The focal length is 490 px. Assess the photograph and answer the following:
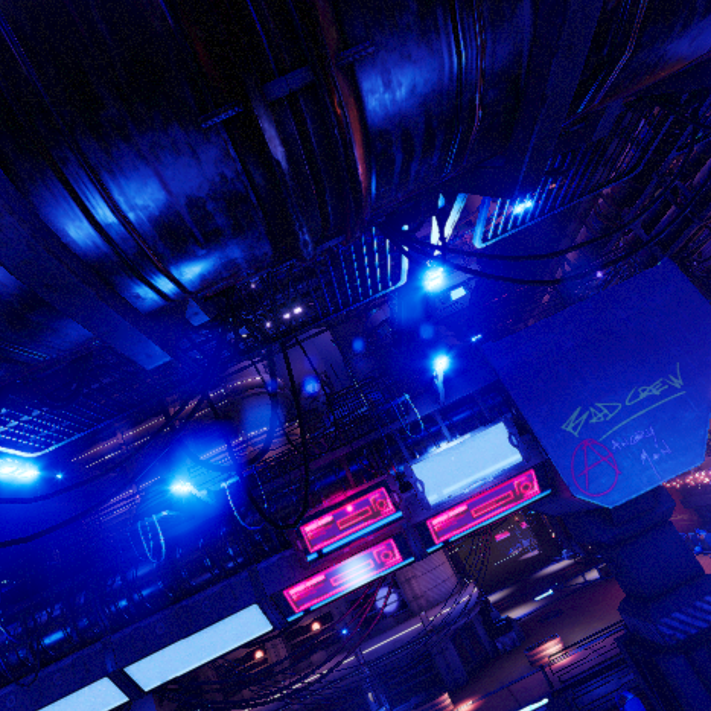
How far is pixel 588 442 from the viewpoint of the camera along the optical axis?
50.5 ft

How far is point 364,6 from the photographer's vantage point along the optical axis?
1615 mm

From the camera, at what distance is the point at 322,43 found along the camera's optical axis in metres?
1.54

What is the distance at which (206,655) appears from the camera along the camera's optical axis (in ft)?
49.8

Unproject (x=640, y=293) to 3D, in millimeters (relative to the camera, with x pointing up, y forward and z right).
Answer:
(2101, 17004, 9660)

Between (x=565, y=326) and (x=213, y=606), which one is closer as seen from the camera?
(x=213, y=606)

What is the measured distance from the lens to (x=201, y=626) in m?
14.7

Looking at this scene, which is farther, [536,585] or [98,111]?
[536,585]

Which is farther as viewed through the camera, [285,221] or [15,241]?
[285,221]

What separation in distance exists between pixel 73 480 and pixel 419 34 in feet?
135

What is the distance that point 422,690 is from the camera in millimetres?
31245

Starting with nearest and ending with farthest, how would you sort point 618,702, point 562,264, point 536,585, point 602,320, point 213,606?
point 213,606 → point 602,320 → point 618,702 → point 562,264 → point 536,585

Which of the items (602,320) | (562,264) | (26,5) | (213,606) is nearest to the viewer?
(26,5)

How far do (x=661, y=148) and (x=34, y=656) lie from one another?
1068 inches

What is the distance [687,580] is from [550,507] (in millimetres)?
4592

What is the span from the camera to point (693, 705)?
14.6 metres

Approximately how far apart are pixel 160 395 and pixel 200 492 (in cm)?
785

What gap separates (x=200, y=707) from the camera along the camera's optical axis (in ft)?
49.4

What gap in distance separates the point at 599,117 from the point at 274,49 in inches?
124

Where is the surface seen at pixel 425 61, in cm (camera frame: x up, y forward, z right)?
(105, 177, 25)

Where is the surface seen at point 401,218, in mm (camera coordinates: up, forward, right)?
(1212, 4369, 398)

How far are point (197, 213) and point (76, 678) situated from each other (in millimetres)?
18226

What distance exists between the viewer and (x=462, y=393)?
53.8ft
